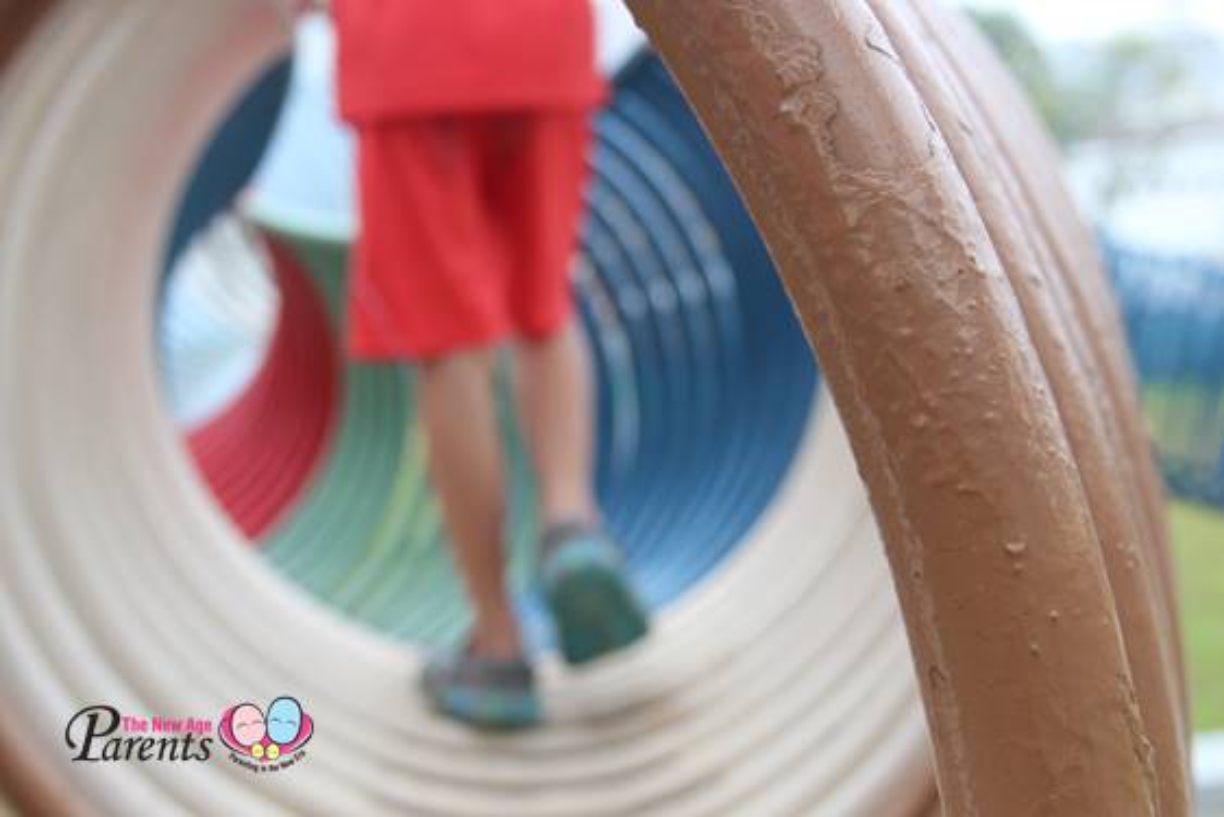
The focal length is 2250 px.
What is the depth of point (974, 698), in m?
1.330
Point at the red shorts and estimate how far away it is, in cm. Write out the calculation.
Position in the image: (464, 232)
Opposite edges: (366, 358), (558, 112)
Size in pixels = √((558 - 366)² + (358 - 112)²) = 312 px
Real size ≈ 30.2 cm
Distance = focal length · real size / size in pixels = 2250 · 30.2 / 312 = 217.8 cm
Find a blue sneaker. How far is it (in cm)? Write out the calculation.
Position in the image: (589, 593)
Opposite edges: (565, 526), (610, 652)
Size in pixels = √((610 - 565)² + (652 - 526)²) = 134 px
Real size ≈ 12.9 cm
Distance = focal length · real size / size in pixels = 2250 · 12.9 / 134 = 216.6 cm
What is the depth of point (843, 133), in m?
1.319
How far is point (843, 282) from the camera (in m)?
1.314
